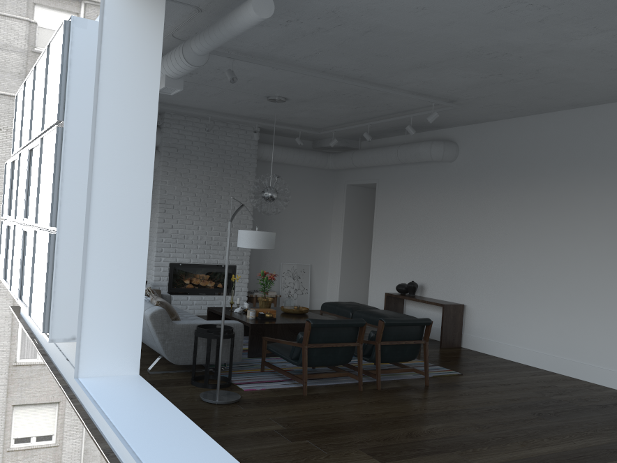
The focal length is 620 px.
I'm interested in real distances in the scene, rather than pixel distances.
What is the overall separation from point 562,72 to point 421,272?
437 centimetres

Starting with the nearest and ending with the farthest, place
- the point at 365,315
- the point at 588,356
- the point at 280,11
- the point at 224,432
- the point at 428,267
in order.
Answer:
the point at 224,432
the point at 280,11
the point at 588,356
the point at 365,315
the point at 428,267

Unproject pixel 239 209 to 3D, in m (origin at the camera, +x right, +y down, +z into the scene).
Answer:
(-0.63, -0.20, 5.64)

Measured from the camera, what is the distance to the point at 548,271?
775 centimetres

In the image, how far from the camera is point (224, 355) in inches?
241

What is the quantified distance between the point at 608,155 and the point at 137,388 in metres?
6.05

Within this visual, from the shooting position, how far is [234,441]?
4310 millimetres

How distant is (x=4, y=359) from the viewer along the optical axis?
47.6 feet

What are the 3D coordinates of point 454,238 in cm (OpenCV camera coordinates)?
(217, 10, 919)

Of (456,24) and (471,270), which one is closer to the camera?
(456,24)

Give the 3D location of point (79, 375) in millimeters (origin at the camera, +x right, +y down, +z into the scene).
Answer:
(-1281, 804, 3447)

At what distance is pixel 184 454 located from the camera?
2416 mm

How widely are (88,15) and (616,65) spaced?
1310 cm

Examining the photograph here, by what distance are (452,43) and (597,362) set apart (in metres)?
4.10

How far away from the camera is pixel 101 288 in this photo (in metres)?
3.49

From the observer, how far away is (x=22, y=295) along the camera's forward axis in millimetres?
10925

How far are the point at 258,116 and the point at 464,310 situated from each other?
4249 mm

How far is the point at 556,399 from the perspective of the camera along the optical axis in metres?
6.23

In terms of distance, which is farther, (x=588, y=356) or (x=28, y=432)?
(x=28, y=432)

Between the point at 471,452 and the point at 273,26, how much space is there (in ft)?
12.3

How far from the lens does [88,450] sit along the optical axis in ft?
51.1

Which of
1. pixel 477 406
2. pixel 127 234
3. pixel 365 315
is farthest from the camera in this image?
pixel 365 315
